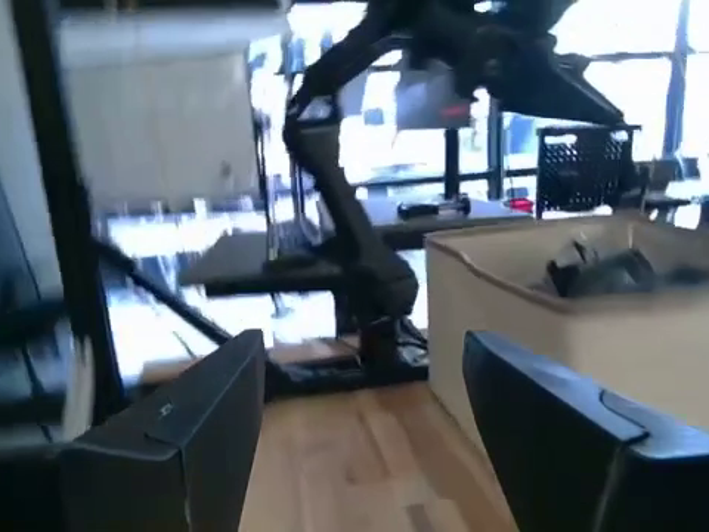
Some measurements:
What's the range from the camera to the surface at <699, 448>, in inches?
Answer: 2.3 in
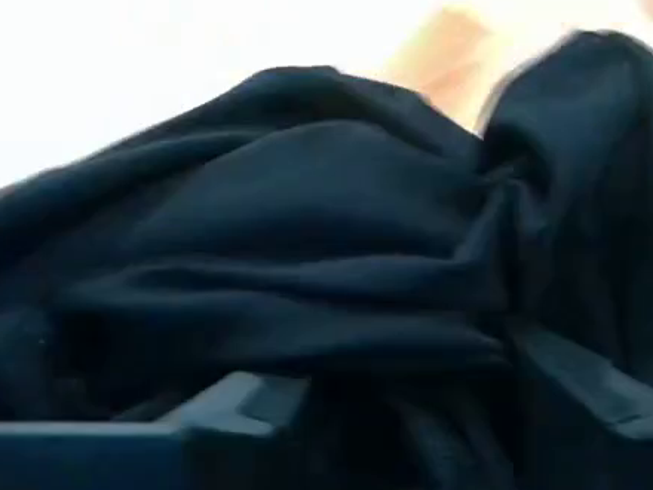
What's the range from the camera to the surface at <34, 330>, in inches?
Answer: 3.9 in
